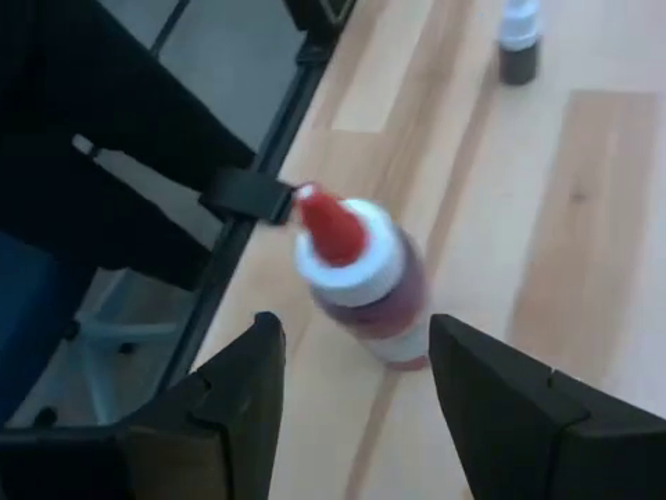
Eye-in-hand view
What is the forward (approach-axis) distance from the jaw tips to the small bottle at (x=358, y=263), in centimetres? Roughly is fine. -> about 1 cm
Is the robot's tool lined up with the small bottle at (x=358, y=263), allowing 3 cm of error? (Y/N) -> Y
